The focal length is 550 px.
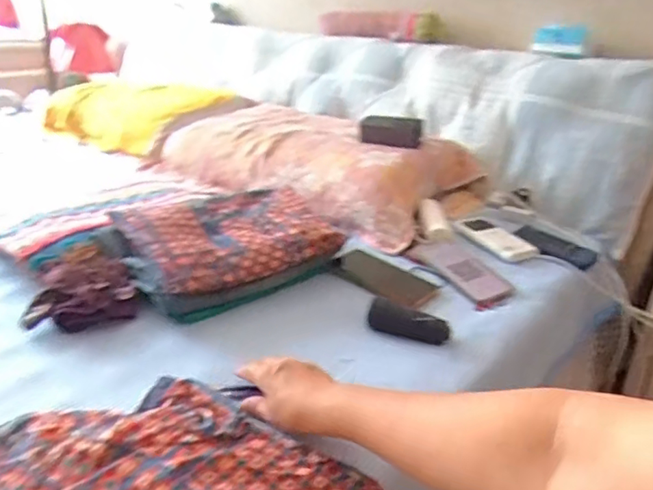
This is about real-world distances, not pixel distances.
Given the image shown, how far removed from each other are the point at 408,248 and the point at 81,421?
588 millimetres

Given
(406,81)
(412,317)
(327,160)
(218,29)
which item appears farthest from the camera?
(218,29)

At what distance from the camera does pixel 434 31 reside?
4.810 ft

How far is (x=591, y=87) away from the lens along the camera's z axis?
1.060 m

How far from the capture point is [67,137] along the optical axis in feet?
5.096

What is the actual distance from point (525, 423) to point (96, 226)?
0.678 m

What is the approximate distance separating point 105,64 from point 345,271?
212.3 centimetres

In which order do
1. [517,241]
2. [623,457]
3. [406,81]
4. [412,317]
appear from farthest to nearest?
[406,81]
[517,241]
[412,317]
[623,457]

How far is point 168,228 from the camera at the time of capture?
785mm

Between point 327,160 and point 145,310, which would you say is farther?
point 327,160

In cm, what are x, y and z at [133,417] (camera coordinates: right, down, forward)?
(-18.0, 16.2, 51.5)

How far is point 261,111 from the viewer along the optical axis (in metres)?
1.316

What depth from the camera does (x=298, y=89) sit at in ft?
5.404

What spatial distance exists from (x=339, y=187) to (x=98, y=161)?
72.2cm

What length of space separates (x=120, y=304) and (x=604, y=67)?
989mm

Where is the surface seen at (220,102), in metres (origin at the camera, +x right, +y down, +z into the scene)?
(-0.288, -0.386, 1.487)

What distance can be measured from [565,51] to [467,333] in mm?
715

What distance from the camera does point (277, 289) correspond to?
784mm

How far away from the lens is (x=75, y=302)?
68.7 cm

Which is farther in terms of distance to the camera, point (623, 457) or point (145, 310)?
point (145, 310)

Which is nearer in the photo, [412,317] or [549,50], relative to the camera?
[412,317]

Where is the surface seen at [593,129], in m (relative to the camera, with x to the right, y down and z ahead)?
(0.511, -0.222, 1.052)

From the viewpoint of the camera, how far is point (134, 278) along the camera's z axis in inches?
30.34
